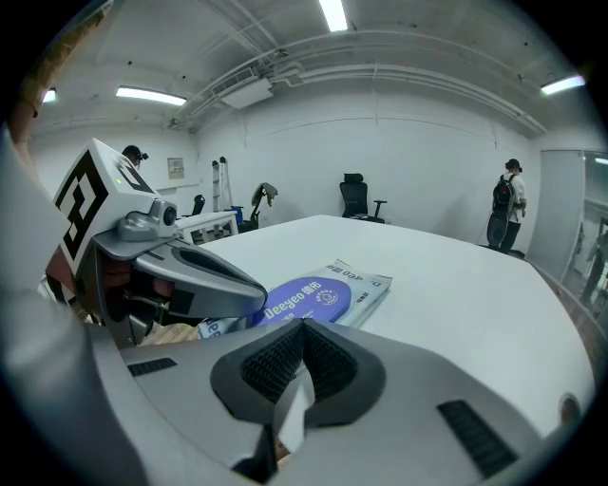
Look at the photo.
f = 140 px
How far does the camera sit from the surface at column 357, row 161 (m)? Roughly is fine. approximately 2.05 m
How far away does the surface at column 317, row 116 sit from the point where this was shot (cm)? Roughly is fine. approximately 191 cm
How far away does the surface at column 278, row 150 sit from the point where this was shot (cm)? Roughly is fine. approximately 232 cm
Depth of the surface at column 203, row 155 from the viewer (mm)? approximately 2794 mm
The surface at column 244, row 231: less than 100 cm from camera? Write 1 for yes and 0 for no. 0
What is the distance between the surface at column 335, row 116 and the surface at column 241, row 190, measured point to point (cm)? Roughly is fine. approximately 232 cm
